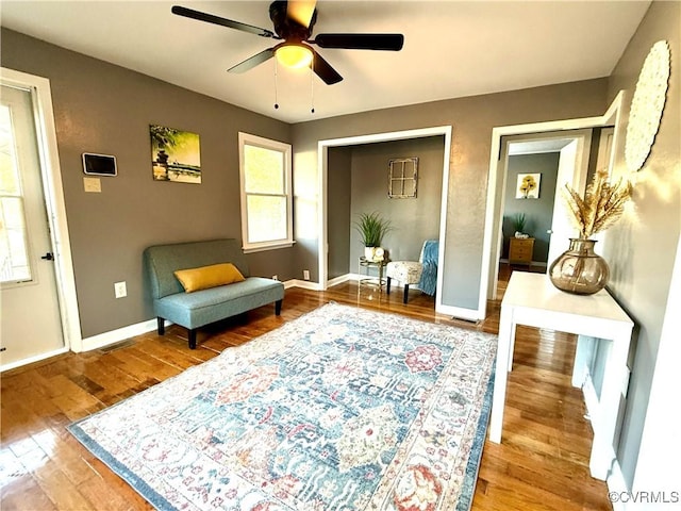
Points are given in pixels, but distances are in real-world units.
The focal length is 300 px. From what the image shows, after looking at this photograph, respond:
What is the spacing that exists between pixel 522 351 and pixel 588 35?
245 centimetres

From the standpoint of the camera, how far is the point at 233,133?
3.66 m

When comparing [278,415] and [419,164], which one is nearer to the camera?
[278,415]

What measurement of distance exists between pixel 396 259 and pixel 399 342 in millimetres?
2383

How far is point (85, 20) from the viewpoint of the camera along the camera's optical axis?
1.97m

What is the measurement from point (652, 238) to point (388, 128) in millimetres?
2948

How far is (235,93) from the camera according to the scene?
10.6 feet

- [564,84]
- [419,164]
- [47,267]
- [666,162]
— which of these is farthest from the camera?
[419,164]

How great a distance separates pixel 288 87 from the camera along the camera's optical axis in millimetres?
3082

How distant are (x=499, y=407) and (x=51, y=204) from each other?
3.39m

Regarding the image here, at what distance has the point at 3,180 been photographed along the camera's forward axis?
218 cm

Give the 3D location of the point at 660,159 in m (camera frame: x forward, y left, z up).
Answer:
(1.34, -1.41, 0.42)

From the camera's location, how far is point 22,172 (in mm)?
2260

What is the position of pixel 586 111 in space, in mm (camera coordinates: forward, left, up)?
(2814, -2284, 1337)

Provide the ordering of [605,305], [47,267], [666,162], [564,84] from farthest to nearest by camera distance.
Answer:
[564,84] → [47,267] → [605,305] → [666,162]

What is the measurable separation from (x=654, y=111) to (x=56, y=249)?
3916 millimetres

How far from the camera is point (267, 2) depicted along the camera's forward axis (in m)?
1.81

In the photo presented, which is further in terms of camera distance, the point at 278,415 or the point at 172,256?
the point at 172,256

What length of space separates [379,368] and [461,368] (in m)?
0.63

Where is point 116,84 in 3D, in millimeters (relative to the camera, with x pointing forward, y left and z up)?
(2604, 1921, 1465)

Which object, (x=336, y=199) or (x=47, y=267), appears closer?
(x=47, y=267)

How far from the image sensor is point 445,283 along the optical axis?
3645 mm

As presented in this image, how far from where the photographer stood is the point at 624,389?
1423 mm
